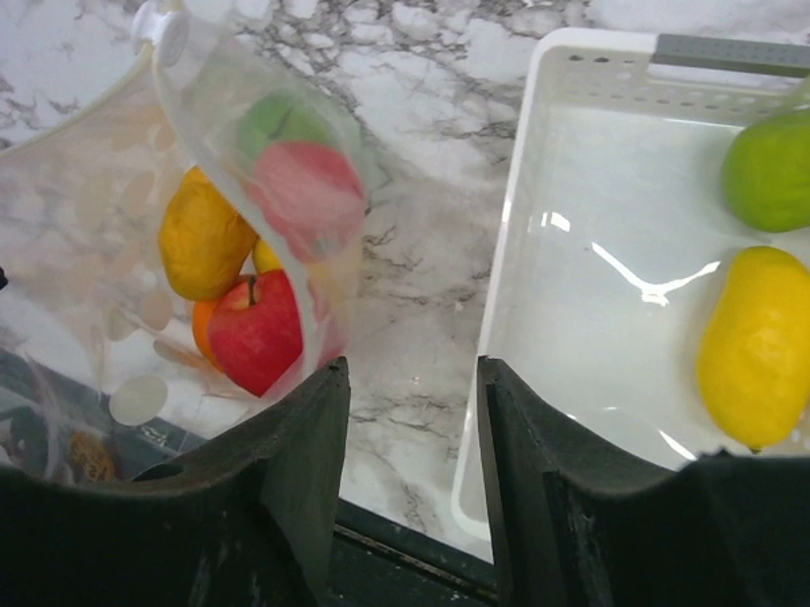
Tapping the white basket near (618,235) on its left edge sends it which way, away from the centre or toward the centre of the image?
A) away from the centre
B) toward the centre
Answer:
A)
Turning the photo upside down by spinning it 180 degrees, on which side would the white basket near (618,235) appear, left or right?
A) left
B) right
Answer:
A)
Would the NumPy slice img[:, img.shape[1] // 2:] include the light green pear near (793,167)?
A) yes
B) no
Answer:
A)
